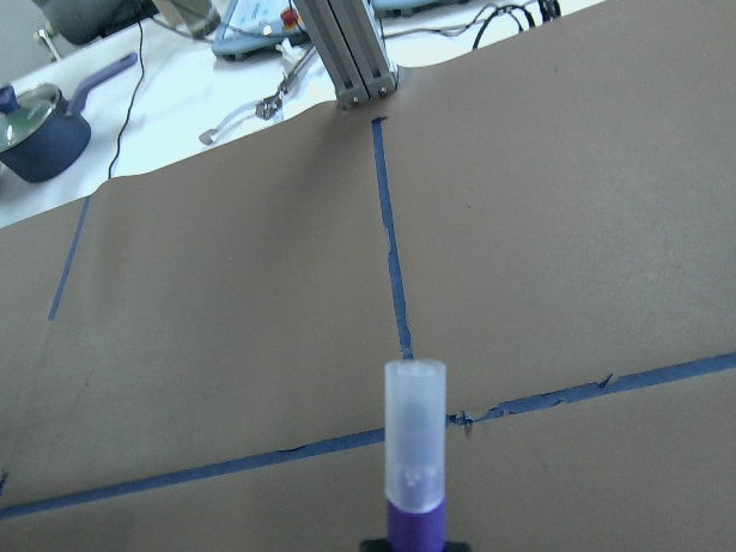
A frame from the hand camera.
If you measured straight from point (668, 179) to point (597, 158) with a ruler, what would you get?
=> 5.9 cm
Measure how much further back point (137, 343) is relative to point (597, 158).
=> 7.9 cm
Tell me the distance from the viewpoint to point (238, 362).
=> 48.5 cm
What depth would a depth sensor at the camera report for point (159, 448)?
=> 46.5 cm
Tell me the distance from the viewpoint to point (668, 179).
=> 43.1 cm
